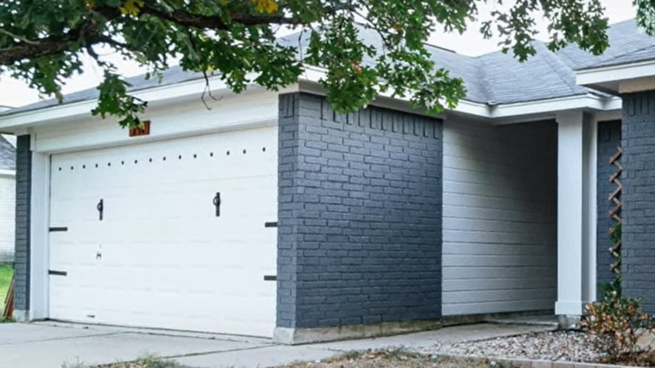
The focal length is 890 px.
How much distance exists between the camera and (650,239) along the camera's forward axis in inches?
342

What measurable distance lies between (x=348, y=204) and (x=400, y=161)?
1054mm

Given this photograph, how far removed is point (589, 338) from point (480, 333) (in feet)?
5.47

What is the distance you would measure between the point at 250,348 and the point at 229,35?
3.33 m

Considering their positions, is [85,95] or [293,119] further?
[85,95]

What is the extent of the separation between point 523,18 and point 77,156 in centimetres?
705

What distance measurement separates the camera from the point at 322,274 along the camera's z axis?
30.1 feet

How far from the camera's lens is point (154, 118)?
10625 mm

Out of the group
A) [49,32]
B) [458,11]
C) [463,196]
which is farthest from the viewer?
[463,196]

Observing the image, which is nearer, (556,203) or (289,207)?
(289,207)

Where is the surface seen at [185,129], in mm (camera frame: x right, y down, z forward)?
(-1641, -625, 10289)

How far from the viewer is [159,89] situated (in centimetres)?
995

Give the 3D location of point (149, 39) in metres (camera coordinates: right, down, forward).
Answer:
(-1.08, -0.87, 5.41)

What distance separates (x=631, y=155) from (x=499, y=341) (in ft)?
7.41

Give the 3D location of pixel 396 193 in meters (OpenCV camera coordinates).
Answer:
(0.79, 0.11, 10.16)

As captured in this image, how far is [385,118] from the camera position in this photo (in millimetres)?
10125

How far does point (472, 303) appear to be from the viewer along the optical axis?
1123cm

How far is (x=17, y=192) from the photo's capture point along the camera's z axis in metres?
12.2

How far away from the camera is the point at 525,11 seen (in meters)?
6.85

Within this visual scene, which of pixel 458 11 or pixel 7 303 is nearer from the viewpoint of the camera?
pixel 458 11

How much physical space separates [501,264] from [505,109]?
2.20 meters

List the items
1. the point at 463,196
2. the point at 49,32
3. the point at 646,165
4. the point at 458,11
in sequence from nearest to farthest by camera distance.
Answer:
1. the point at 49,32
2. the point at 458,11
3. the point at 646,165
4. the point at 463,196

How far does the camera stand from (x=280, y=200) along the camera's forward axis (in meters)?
9.18
